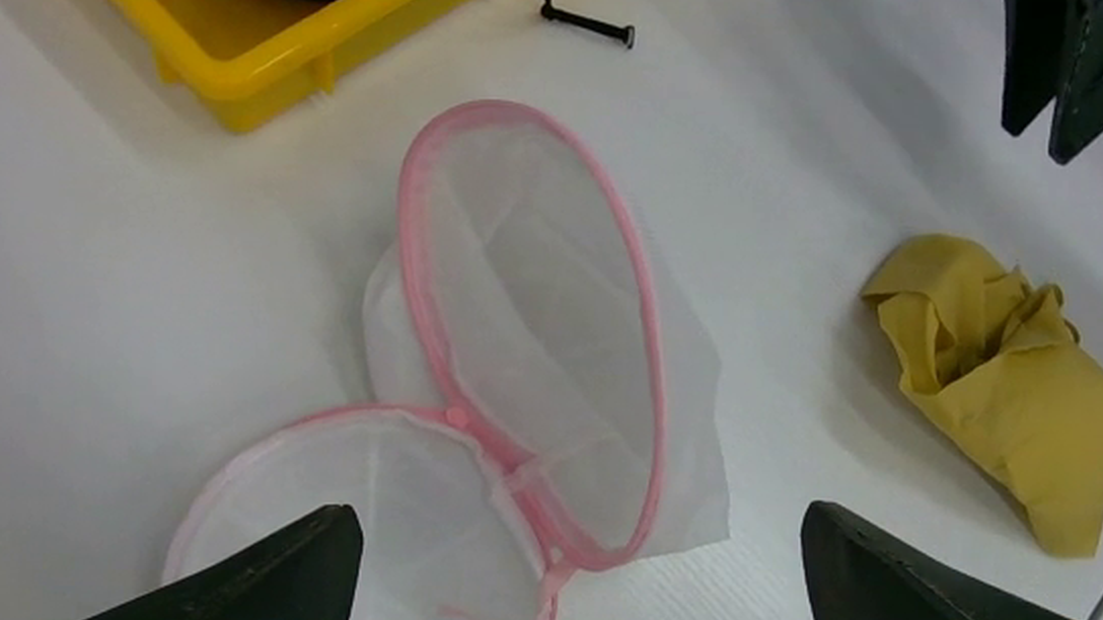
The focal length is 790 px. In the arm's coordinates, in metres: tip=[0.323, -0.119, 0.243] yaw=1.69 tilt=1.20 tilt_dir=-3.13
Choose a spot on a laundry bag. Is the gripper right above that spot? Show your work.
Laundry bag: at (536, 442)
Spot straight below the gripper: (454, 616)
Error right in the image ≈ 0.029 m
Error up in the image ≈ 0.072 m
Image right, in the arm's axes = (cos(yaw), sin(yaw)) = (cos(1.69), sin(1.69)) = (-0.119, 0.993)
Image up, in the arm's axes = (-sin(yaw), cos(yaw)) = (-0.993, -0.119)
Move = error right × image right + error up × image up = 0.029 × (-0.119, 0.993) + 0.072 × (-0.993, -0.119) = (-0.075, 0.020) m
New position = tip + move = (0.323, -0.119) + (-0.075, 0.020) = (0.248, -0.099) m
Length of the move = √((-0.075)² + 0.020²) = 0.078 m
Lined up (within 0.02 m)? 0.078 ≥ 0.02, so no
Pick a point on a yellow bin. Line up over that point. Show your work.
Yellow bin: at (230, 67)
Spot straight below the gripper: (454, 616)
Error right in the image ≈ -0.112 m
Error up in the image ≈ 0.215 m
Image right, in the arm's axes = (cos(yaw), sin(yaw)) = (cos(1.69), sin(1.69)) = (-0.119, 0.993)
Image up, in the arm's axes = (-sin(yaw), cos(yaw)) = (-0.993, -0.119)
Move = error right × image right + error up × image up = -0.112 × (-0.119, 0.993) + 0.215 × (-0.993, -0.119) = (-0.200, -0.137) m
New position = tip + move = (0.323, -0.119) + (-0.200, -0.137) = (0.123, -0.256) m
Length of the move = √((-0.200)² + (-0.137)²) = 0.242 m
Already lined up (within 0.02 m)? 0.242 ≥ 0.02, so no
